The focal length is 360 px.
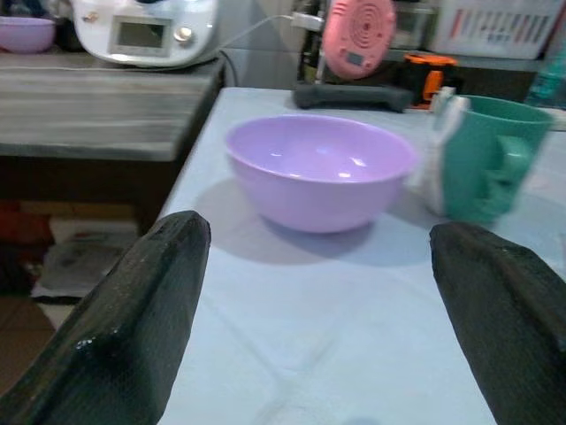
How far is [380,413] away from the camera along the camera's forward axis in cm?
16.2

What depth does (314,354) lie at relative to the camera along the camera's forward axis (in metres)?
0.19

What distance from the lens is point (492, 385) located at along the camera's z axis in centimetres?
7.2

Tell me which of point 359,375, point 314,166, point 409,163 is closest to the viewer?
point 359,375

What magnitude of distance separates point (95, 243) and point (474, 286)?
1.02 meters

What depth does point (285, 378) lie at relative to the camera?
0.17 m

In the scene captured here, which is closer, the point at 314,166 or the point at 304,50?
the point at 314,166

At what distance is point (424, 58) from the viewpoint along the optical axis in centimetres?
61.8

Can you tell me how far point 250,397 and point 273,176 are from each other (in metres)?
0.12

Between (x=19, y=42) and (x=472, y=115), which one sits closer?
(x=472, y=115)

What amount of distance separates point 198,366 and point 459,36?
2.453ft

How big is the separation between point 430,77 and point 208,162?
1.461 feet

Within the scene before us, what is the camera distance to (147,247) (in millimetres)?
75

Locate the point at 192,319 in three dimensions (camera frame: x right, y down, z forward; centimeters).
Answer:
(-2.2, 2.7, 8.6)

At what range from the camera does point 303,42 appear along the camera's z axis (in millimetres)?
863

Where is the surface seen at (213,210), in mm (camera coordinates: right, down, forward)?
(-60, 3, 301)

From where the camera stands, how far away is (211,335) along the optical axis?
0.628ft

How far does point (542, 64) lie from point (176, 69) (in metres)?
0.74

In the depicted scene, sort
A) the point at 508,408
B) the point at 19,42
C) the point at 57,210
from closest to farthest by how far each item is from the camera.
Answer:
the point at 508,408, the point at 19,42, the point at 57,210

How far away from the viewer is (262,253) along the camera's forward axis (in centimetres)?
25.5

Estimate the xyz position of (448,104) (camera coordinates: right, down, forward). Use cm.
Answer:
(13.0, -8.1, 28.2)

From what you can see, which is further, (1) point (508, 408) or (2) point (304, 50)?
(2) point (304, 50)

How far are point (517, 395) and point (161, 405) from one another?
0.218 ft
